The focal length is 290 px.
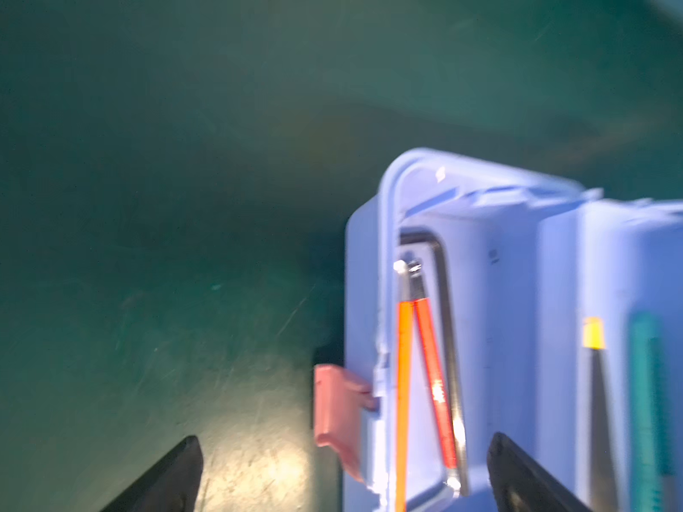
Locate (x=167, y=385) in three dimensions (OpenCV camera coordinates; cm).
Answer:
(-9.9, 6.9, 15.9)

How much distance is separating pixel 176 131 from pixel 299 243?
0.09 metres

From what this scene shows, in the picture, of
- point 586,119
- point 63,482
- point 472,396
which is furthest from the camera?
point 586,119

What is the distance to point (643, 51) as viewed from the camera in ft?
1.10

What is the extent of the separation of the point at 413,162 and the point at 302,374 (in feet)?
0.45

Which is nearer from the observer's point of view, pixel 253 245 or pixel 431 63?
pixel 253 245

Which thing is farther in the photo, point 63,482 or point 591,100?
point 591,100

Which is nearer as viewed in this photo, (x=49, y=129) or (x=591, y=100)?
(x=49, y=129)

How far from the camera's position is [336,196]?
200 mm

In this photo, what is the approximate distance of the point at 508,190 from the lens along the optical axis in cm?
16.5

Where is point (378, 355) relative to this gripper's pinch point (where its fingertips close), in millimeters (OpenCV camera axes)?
(16, -15, 36)

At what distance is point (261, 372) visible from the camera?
0.580 feet

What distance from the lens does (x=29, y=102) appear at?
0.15 m

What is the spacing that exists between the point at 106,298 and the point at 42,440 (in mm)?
71

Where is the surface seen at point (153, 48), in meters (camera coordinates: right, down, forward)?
(-0.105, -0.108, 0.170)

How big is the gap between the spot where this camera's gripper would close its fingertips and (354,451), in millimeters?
62

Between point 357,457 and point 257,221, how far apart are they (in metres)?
0.14

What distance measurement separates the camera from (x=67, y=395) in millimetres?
145

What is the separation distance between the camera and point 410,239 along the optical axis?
215 mm

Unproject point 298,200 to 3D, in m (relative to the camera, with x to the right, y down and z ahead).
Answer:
(-0.028, -0.033, 0.192)

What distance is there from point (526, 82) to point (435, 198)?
18.5 centimetres

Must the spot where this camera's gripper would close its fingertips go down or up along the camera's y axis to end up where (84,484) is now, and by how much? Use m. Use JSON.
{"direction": "down", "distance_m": 0.055}

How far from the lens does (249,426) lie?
17.2 cm

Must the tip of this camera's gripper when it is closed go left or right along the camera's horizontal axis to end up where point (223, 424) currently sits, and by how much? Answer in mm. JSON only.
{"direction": "left", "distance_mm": 72}

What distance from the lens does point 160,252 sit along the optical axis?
0.16 meters

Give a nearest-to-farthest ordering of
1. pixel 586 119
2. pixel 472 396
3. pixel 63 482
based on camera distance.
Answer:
pixel 63 482 < pixel 472 396 < pixel 586 119

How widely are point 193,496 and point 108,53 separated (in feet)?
0.67
